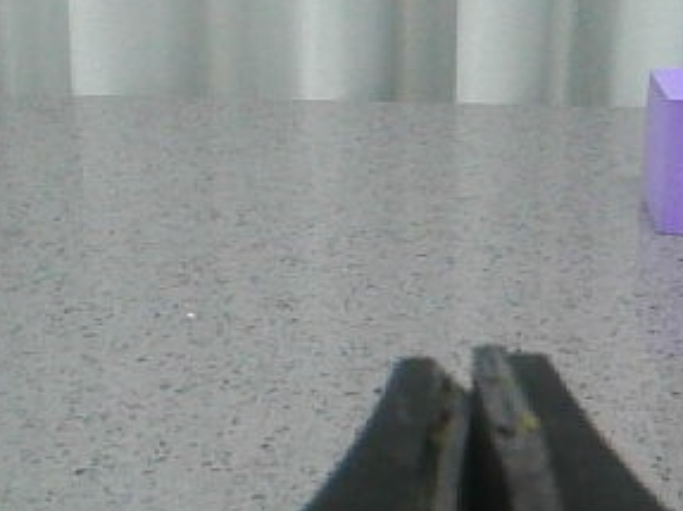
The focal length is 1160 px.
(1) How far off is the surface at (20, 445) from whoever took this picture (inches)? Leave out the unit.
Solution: 13.2
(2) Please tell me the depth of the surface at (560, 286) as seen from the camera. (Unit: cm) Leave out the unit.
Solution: 43.1
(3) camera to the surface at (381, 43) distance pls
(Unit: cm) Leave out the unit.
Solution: 70.8
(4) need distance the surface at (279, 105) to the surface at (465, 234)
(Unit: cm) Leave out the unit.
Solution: 23.6
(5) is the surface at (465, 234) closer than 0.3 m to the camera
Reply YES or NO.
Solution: NO
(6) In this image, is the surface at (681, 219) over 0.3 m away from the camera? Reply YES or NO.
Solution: YES
